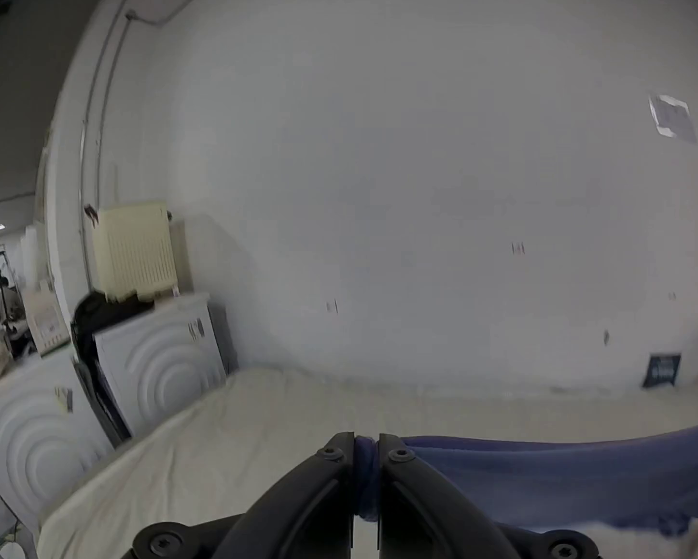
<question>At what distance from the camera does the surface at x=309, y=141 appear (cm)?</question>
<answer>94.2</answer>
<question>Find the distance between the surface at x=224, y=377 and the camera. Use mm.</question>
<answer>1211</answer>
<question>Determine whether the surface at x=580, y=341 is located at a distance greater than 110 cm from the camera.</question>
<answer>no</answer>
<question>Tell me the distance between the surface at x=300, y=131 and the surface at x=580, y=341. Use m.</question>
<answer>1.227</answer>
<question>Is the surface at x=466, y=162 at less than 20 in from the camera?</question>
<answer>no</answer>
